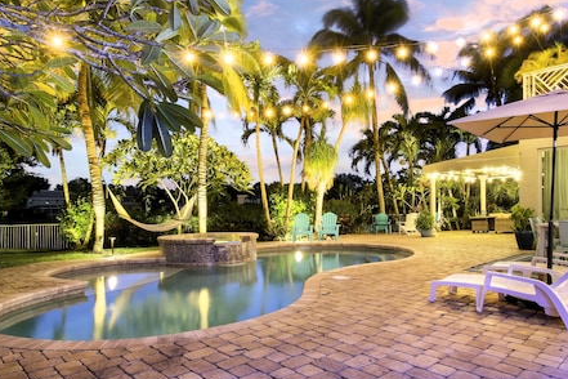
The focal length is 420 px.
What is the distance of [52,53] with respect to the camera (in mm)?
3964

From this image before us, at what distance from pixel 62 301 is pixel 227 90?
7.88m

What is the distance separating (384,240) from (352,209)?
4266 mm

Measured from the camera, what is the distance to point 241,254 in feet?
36.2

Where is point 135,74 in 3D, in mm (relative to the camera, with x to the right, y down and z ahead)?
(-954, -739, 2792)

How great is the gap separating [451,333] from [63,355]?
3.70 meters

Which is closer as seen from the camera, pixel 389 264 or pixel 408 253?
pixel 389 264

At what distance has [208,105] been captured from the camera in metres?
13.8

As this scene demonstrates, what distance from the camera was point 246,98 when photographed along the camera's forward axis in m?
13.3

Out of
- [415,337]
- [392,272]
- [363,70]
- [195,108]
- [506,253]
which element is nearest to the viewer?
[415,337]

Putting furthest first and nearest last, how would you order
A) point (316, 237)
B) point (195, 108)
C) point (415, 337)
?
point (316, 237) → point (195, 108) → point (415, 337)

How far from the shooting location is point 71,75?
370cm

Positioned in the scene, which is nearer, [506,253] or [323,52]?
[506,253]

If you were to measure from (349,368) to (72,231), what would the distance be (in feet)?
42.6

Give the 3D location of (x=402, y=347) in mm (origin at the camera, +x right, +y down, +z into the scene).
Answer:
(1087, 1445, 3667)

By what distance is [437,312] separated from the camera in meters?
4.80

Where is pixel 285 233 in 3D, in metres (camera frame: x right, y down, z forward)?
(0.07, 1.69, 15.48)

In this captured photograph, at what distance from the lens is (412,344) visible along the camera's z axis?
147 inches

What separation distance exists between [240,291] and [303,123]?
29.6ft

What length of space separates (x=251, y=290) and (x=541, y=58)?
14677 millimetres

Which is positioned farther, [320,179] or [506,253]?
[320,179]

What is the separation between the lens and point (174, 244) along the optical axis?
10887 millimetres

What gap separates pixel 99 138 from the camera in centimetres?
1705
